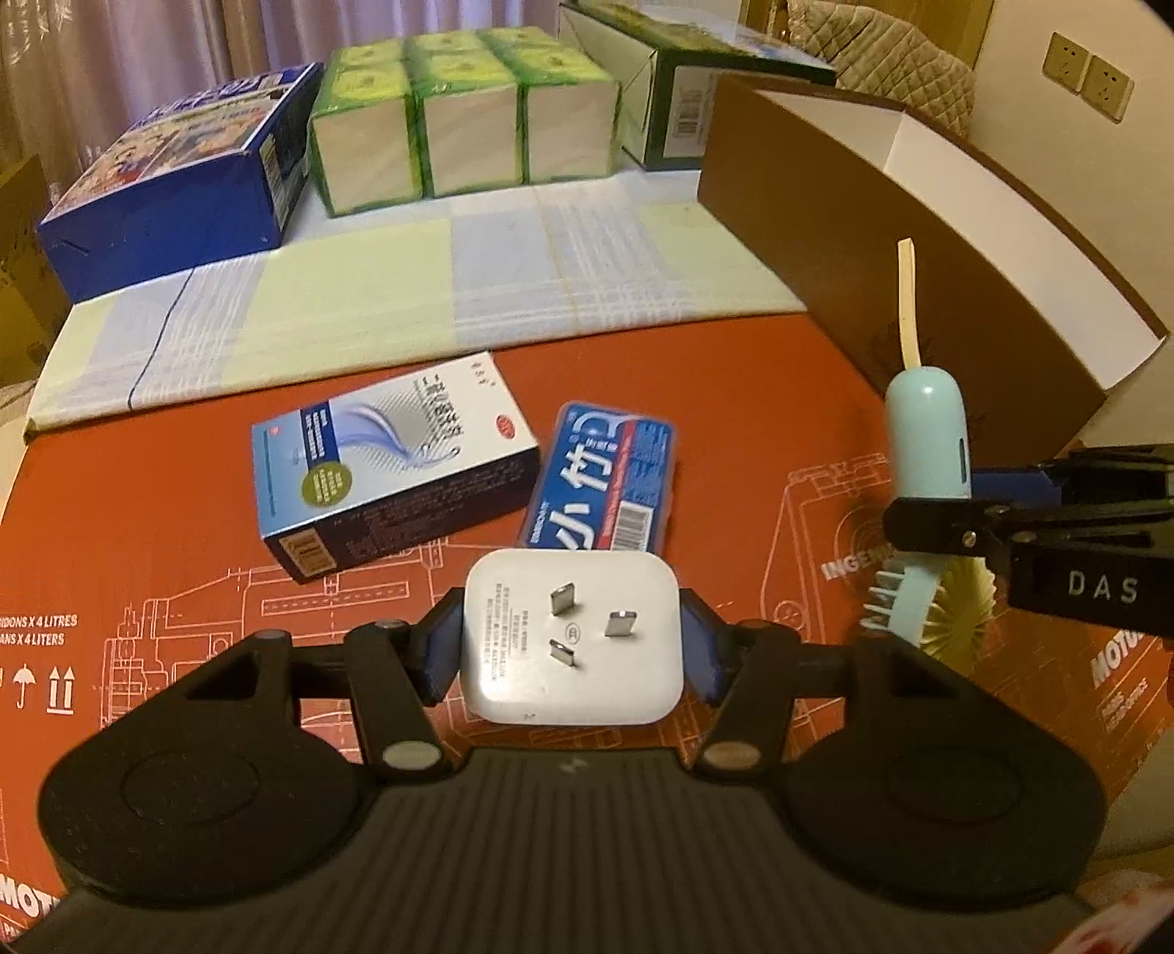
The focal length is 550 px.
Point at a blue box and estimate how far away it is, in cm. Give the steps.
Location: (605, 485)
Edge pixels: (543, 472), (670, 498)
Size in the image = √((670 - 543)² + (498 - 472)²) = 130 px
Real size ≈ 5.2 cm
Depth = focal length · real size / size in the image = 550 · 5.2 / 130 = 22.0 cm
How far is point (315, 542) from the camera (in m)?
0.197
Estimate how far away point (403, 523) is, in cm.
21.4
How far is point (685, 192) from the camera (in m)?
0.419
